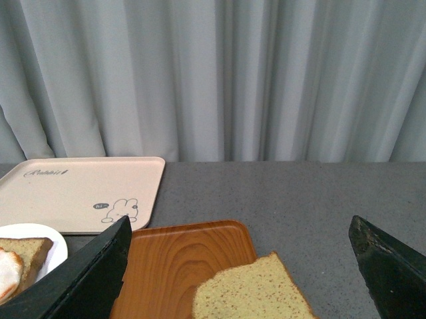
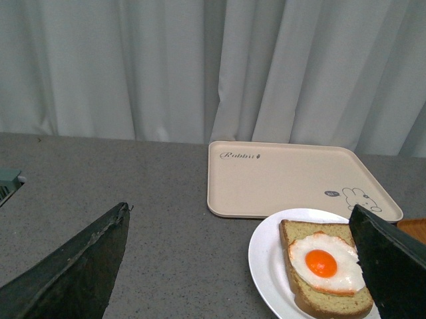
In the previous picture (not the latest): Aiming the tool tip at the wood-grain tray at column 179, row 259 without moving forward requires 63 mm left and 285 mm down.
